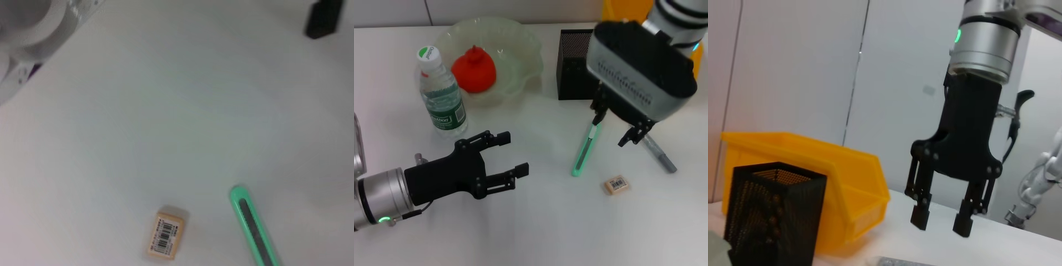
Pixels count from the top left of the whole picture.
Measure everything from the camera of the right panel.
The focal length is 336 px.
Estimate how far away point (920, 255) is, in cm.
49.2
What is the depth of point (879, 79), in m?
0.871
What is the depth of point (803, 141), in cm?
57.8
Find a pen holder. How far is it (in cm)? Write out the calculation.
Position in the image: (769, 216)
Opposite edges: (727, 209), (819, 223)
Size in the image = √((819 - 727)² + (223 - 209)²) = 93 px
Real size ≈ 9.7 cm
Distance from the camera = focal length · real size / size in the image = 336 · 9.7 / 93 = 35.0 cm
